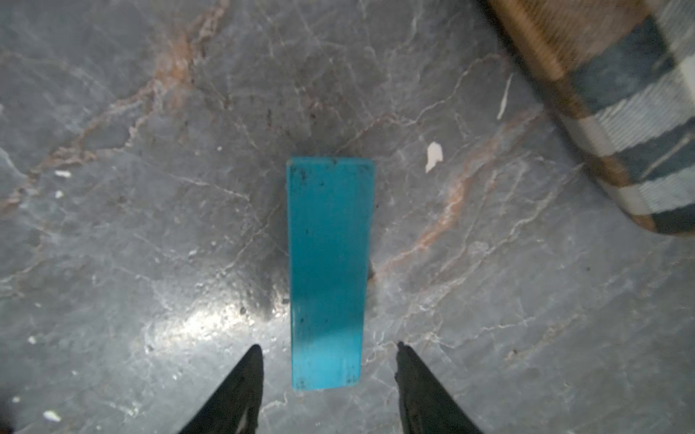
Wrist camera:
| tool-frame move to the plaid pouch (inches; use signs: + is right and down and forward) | 3.0, -3.8, 0.7 |
